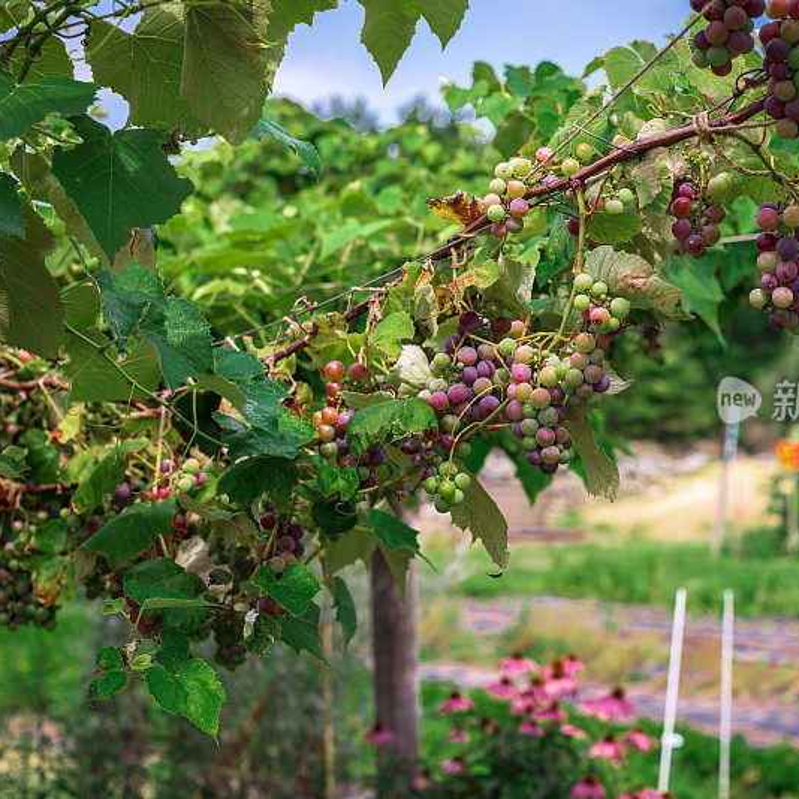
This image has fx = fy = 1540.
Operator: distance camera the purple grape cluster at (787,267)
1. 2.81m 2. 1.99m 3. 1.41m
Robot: 3
